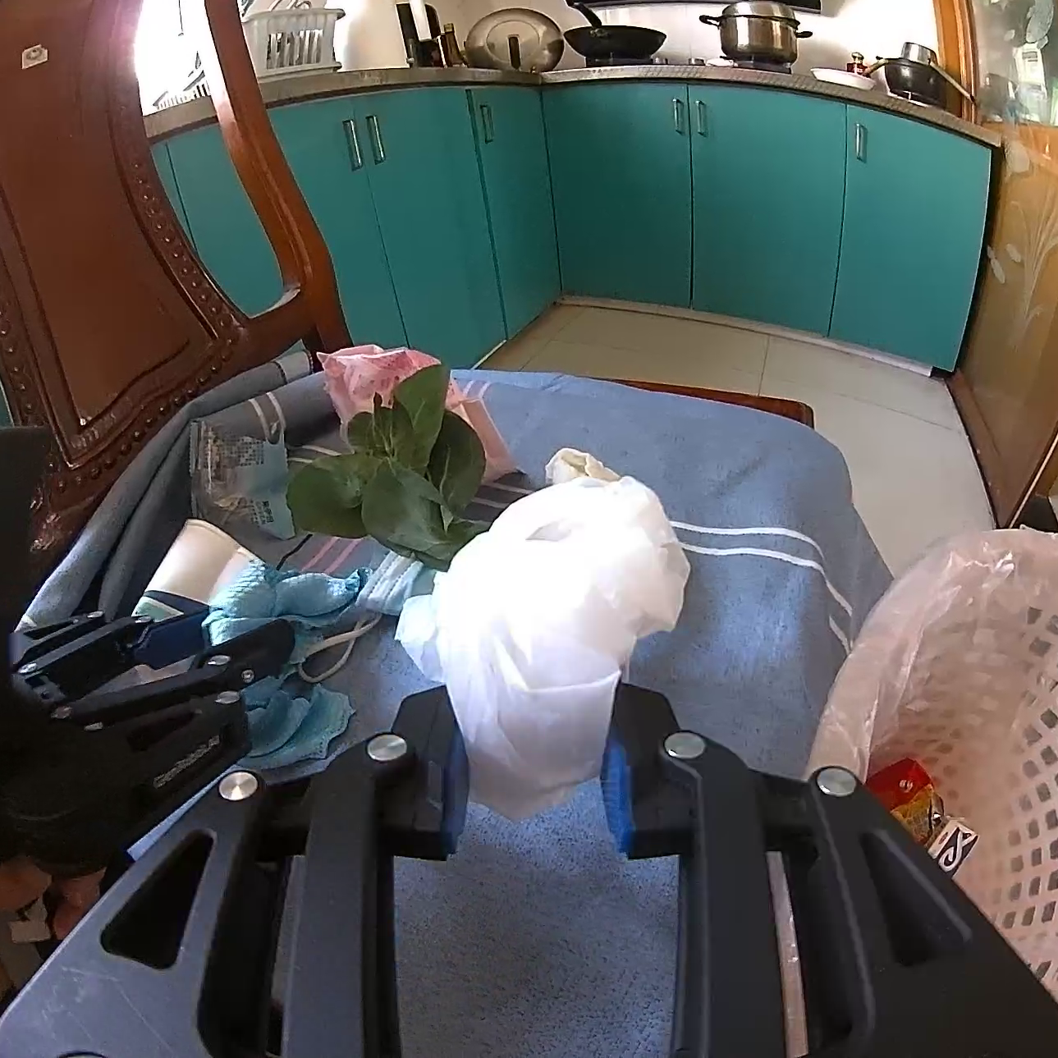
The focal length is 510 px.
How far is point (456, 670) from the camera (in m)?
0.096
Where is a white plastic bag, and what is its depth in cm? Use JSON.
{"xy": [554, 583], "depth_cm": 9.6}
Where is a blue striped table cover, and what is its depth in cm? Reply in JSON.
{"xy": [751, 517], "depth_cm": 23.0}
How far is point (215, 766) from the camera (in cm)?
10.2
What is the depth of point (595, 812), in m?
0.150
